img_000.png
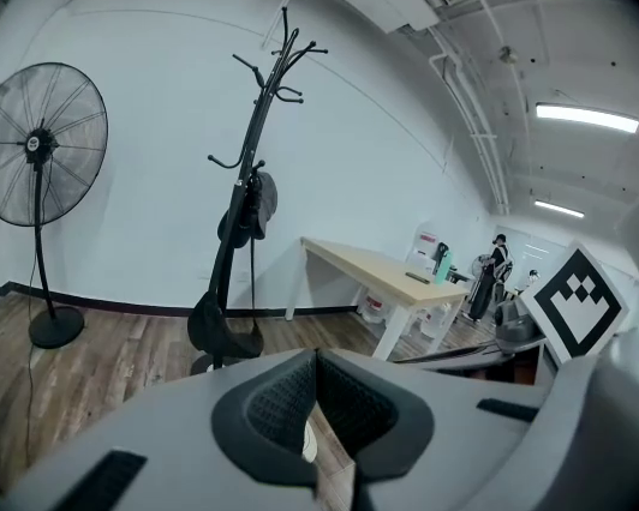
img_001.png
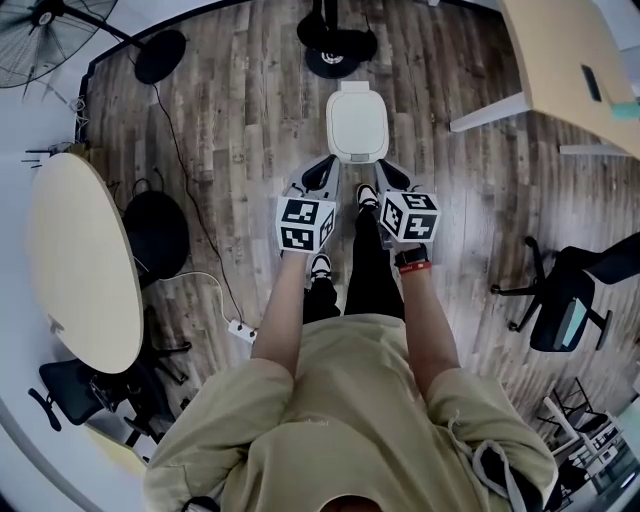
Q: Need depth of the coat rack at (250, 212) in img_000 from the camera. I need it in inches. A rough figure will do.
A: ~28 inches
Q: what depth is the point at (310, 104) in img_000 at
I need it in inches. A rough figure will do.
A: ~46 inches
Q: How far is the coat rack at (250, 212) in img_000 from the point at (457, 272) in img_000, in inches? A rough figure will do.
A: ~143 inches
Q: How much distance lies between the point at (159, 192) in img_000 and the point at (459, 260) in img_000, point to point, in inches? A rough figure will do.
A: ~206 inches
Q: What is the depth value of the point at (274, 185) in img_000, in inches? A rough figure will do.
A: ~31 inches
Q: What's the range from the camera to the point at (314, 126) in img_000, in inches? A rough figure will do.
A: ~49 inches
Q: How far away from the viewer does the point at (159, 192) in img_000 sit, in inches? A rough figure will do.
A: ~35 inches
